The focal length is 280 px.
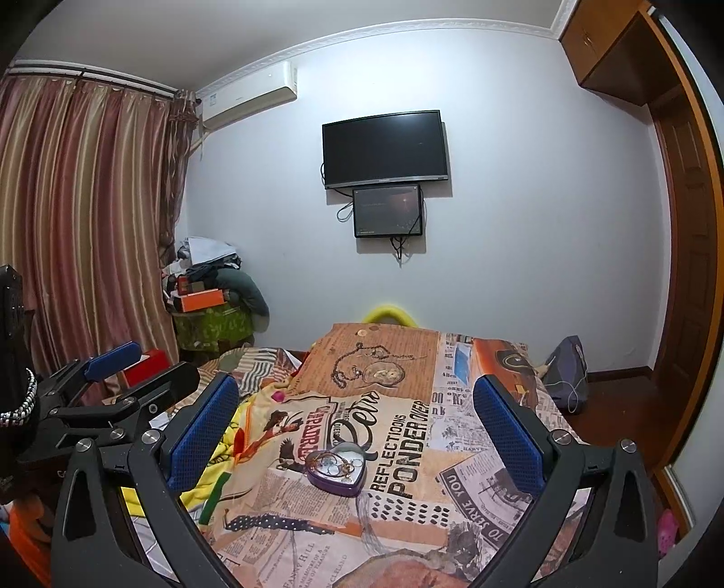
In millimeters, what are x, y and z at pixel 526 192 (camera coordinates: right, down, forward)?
(1002, -621, 1302)

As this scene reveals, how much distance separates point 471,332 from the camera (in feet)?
5.186

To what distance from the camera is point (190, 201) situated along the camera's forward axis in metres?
2.023

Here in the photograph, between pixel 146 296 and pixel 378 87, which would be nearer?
pixel 378 87

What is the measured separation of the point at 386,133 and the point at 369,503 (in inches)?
65.85

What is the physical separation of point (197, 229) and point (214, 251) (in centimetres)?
55.6

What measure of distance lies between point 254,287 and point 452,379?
1.453 metres

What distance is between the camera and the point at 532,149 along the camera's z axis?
1226 mm

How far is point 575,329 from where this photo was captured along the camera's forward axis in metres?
1.354

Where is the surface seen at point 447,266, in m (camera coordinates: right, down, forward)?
(0.545, -0.193, 1.547)

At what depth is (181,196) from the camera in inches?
77.01

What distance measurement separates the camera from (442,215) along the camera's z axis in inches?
58.74

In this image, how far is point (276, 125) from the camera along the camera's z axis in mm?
1666

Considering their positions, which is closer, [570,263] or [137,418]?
[137,418]

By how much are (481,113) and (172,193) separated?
7.678 feet

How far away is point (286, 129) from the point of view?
5.420ft

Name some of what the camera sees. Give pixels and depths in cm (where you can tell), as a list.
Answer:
- curtains (80, 218)
- bag (566, 375): 118.9 cm

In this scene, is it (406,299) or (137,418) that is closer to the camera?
(137,418)
